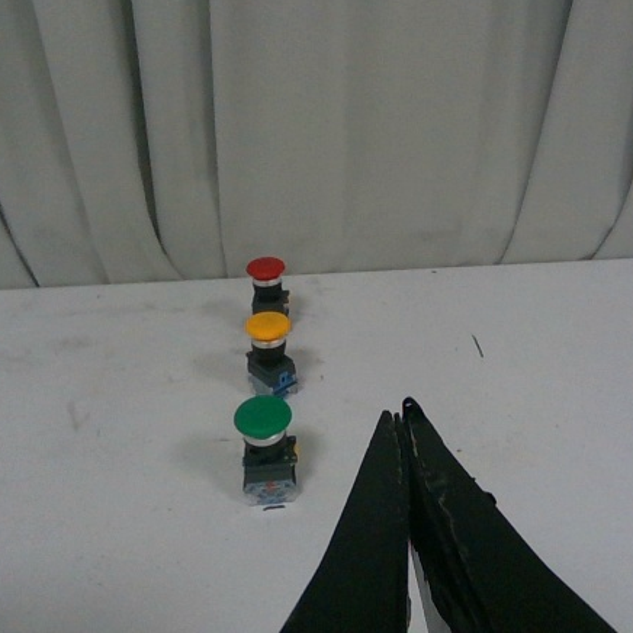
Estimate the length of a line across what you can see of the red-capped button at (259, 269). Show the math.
Physical size ≈ 3.7 cm
Edge pixels: (246, 269), (283, 269)
Size in the image = 283 - 246 = 37 px
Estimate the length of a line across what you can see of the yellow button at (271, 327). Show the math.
Physical size ≈ 3.5 cm
Edge pixels: (246, 327), (289, 327)
Size in the image = 289 - 246 = 43 px
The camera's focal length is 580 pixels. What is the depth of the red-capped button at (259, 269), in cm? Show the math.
Distance = focal length · physical size / size in the image = 580 · 3.7 / 37 = 58.0 cm
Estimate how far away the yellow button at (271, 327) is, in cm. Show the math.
Distance = focal length · physical size / size in the image = 580 · 3.5 / 43 = 47.2 cm
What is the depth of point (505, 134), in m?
0.61
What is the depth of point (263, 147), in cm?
59.0
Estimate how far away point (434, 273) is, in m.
0.70
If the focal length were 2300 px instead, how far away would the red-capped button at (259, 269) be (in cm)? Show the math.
Distance = focal length · physical size / size in the image = 2300 · 3.7 / 37 = 230.0 cm
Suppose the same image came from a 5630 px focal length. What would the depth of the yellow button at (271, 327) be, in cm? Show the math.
Distance = focal length · physical size / size in the image = 5630 · 3.5 / 43 = 458.3 cm
